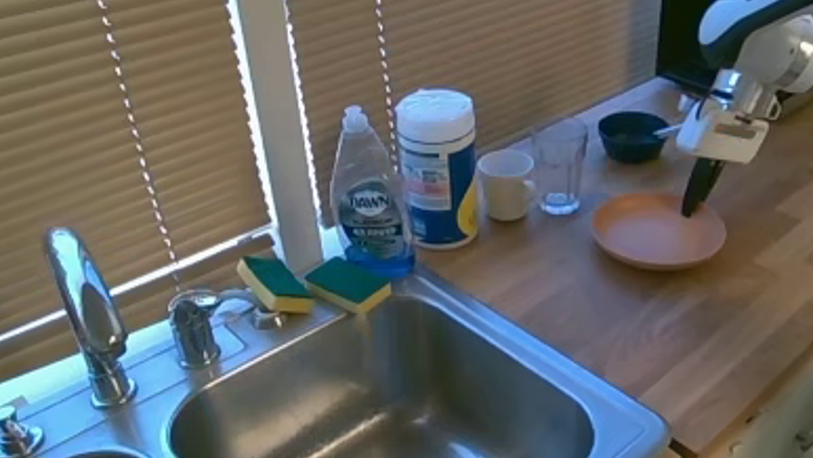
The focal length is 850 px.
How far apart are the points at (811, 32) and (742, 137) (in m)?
0.214
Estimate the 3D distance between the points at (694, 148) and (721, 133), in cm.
6.3
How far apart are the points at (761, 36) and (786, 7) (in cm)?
9.3
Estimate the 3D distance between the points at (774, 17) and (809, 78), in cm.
14.0
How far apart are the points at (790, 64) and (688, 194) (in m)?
0.263
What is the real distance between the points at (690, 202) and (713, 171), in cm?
5.8
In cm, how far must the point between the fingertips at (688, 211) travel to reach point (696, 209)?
1.6
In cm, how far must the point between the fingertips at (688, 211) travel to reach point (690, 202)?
2.0
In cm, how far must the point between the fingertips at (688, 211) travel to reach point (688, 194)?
3.0
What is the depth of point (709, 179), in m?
1.255
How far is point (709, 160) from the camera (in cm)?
123.0
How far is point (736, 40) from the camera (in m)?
1.055
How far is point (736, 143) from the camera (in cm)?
125.0
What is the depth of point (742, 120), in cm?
121.1
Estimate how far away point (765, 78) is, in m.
1.106
